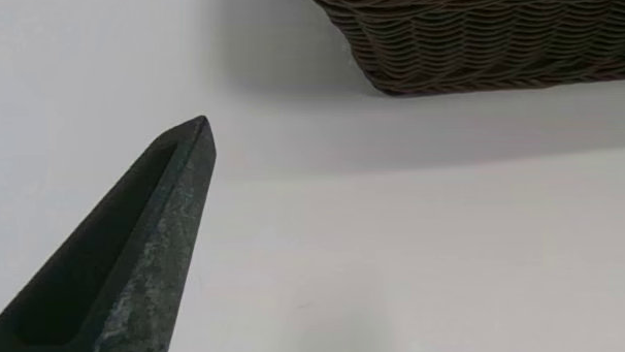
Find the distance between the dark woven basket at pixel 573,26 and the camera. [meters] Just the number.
0.289
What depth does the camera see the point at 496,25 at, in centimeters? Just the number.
28.4
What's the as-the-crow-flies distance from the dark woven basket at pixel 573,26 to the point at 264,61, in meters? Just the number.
0.170
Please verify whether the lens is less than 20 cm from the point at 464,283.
No.
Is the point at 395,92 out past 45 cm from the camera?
No.
